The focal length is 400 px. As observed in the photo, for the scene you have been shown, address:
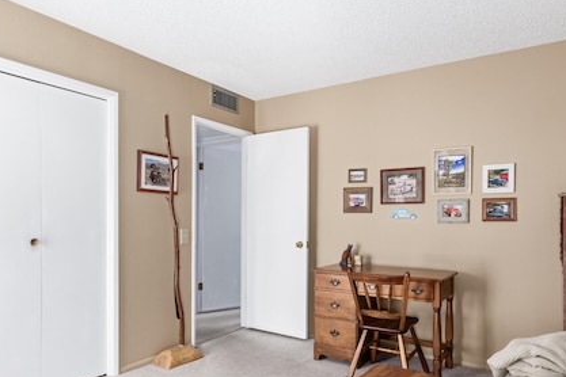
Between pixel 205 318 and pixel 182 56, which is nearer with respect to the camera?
pixel 182 56

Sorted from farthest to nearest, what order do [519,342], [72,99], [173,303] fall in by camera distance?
[173,303] > [72,99] > [519,342]

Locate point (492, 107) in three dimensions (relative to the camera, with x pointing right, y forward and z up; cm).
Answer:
(171, 327, 66)

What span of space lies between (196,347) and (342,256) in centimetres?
160

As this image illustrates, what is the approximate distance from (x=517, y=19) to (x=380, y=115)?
4.54ft

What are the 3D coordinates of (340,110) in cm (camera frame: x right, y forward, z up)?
(58, 408, 79)

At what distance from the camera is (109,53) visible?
3.17 metres

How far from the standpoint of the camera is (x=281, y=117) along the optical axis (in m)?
4.46

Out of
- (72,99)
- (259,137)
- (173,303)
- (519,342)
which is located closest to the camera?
(519,342)

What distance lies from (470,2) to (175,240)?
9.36 ft

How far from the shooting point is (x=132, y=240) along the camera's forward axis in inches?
129

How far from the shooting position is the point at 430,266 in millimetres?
3486

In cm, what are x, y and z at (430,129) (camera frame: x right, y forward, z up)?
(131, 355, 52)

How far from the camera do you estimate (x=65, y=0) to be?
8.40 feet

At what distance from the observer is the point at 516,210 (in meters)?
3.13

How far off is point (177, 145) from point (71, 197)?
1.04 metres

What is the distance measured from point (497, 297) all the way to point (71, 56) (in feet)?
12.2

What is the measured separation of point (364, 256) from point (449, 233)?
2.69ft

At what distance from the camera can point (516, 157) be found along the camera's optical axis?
3.15 metres

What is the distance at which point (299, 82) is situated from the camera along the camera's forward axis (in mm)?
4034

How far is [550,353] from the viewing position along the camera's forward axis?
6.55 ft

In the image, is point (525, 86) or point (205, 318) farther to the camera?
point (205, 318)

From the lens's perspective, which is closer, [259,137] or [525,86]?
[525,86]
